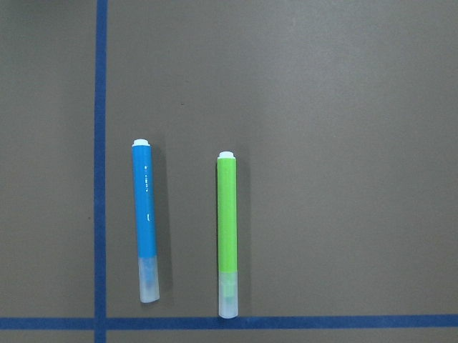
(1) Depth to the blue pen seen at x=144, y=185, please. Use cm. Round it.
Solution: 27 centimeters.
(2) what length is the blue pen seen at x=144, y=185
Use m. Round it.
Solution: It comes to about 0.13 meters.
